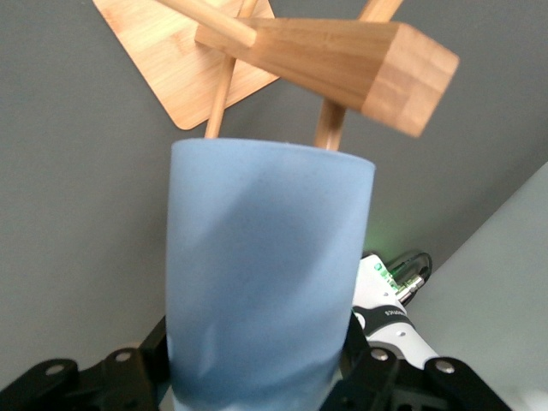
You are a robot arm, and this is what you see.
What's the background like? The background is plain grey, with a paler grey area at the right.
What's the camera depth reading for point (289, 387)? 0.102 m
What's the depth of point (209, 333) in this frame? 0.096 m
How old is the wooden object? The photo can't show how old the wooden object is.
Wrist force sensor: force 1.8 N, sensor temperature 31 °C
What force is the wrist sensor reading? 1.8 N
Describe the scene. A light blue cup fills the middle of the view, between the black parts of a gripper. Behind and above it is a light wooden object with rods, a flat board and a thick squared end. A white device with a cable is at the lower right, against a plain grey background.
